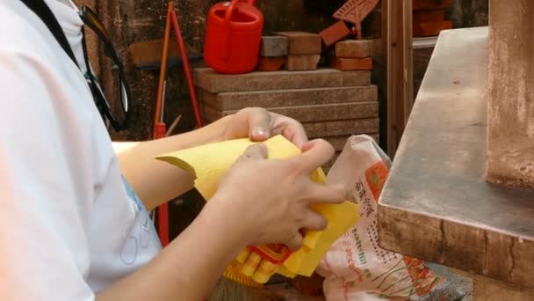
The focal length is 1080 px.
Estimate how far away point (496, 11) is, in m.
1.565
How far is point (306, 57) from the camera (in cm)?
308.2
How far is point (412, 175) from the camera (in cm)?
160.6
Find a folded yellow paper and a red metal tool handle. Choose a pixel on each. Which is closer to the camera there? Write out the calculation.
Folded yellow paper: pixel (277, 148), depth: about 178.3 cm
Red metal tool handle: pixel (186, 69), depth: about 311.2 cm
Compare the depths: 178.3 < 311.2
Closer: folded yellow paper
